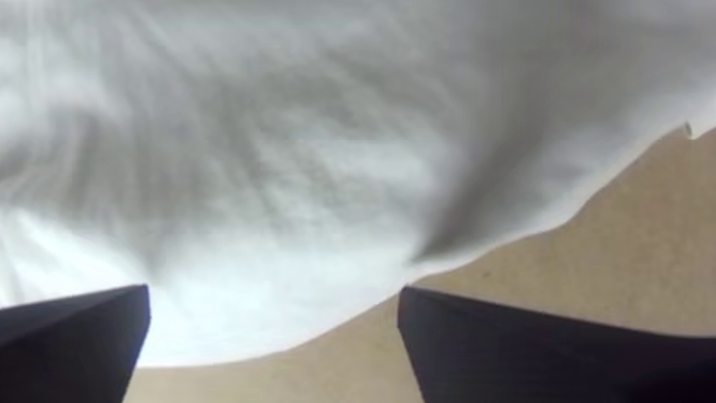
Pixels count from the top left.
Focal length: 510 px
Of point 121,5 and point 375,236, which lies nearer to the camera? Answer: point 375,236
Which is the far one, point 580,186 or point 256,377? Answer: point 256,377
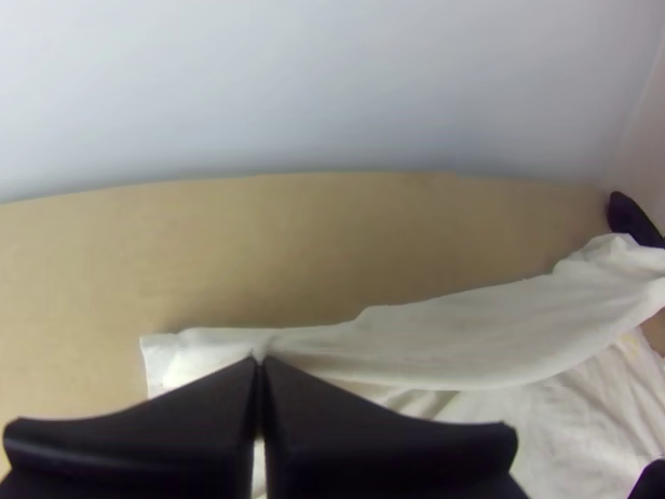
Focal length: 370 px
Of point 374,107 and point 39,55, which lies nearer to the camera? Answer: point 39,55
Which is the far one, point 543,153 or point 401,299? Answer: point 543,153
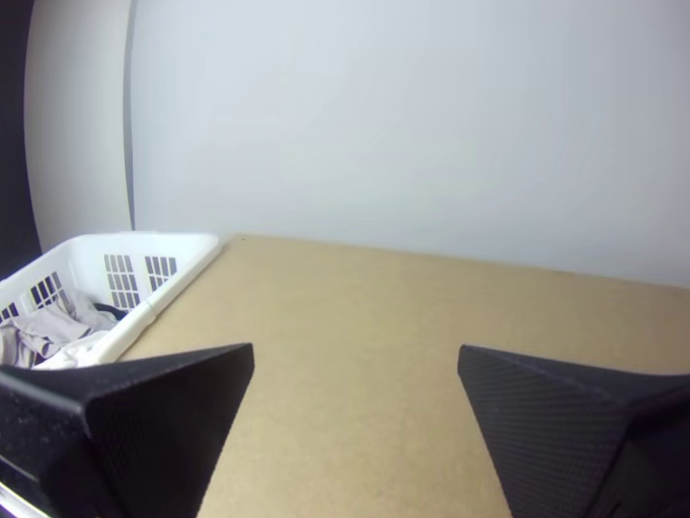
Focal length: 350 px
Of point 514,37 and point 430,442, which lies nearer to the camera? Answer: point 430,442
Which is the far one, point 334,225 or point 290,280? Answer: point 334,225
